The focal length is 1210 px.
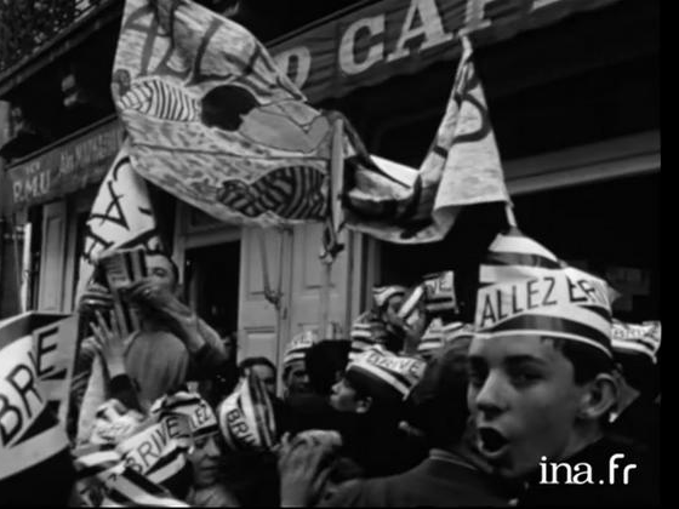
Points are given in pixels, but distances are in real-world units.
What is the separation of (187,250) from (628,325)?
650cm

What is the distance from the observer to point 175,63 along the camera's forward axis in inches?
171

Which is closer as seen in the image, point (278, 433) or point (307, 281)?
point (278, 433)

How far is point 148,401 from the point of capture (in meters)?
4.12

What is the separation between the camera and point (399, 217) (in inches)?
140

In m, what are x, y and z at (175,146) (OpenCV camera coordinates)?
(-0.57, -0.38, 4.16)

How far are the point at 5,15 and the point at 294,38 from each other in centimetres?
628

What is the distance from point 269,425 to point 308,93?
3.92 meters

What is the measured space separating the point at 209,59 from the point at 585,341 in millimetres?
2022

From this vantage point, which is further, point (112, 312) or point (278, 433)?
point (112, 312)

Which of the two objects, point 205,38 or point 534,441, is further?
point 205,38

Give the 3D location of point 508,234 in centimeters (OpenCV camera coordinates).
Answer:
(43, -5, 305)

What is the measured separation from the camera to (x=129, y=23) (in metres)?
4.35

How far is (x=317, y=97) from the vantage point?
22.9 feet

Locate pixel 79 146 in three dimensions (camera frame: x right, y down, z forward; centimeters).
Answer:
(-221, -92, 1017)

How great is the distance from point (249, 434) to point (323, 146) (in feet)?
3.70

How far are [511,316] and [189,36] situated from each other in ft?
6.42

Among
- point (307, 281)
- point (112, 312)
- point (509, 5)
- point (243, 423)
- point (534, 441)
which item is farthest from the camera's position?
point (307, 281)

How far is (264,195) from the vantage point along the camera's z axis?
411 centimetres

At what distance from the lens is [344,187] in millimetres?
3929

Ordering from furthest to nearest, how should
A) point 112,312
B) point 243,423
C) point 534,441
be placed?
1. point 112,312
2. point 243,423
3. point 534,441

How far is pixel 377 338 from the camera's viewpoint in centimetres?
449

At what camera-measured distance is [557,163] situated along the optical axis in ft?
20.9
